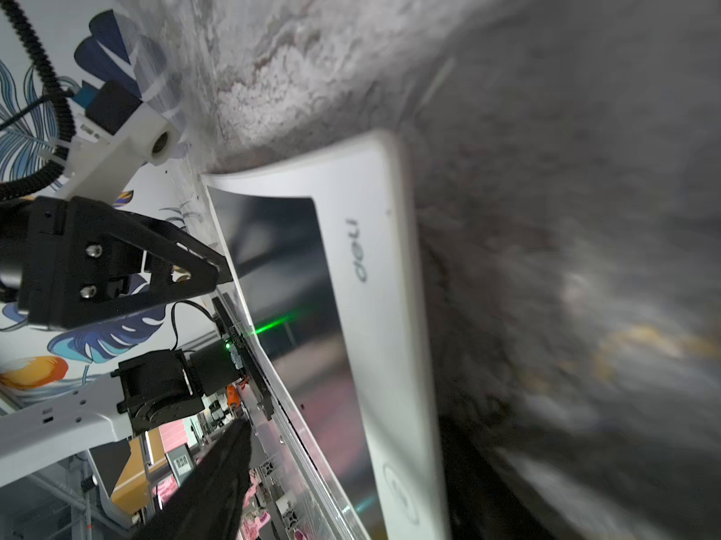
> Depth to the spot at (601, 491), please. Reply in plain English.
The camera sees the spot at (601, 491) at a depth of 6.2cm.
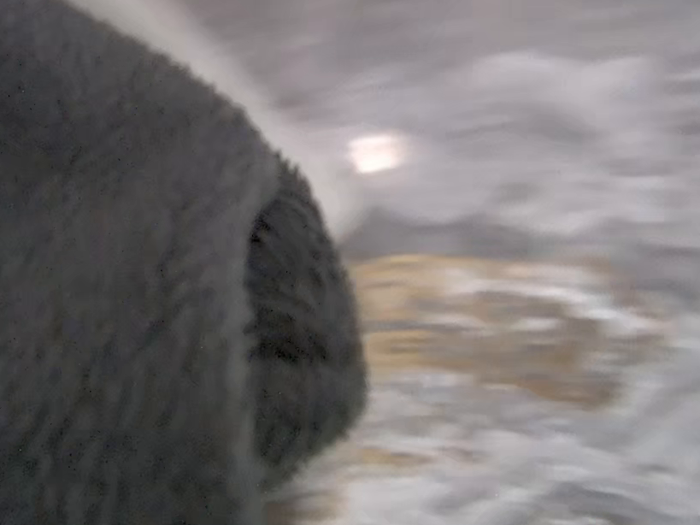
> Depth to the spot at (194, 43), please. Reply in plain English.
The camera sees the spot at (194, 43) at a depth of 7.5cm.
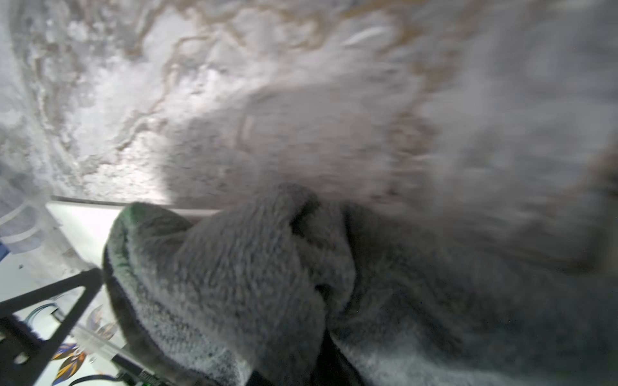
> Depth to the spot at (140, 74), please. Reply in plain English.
The camera sees the spot at (140, 74) at a depth of 9.1cm.
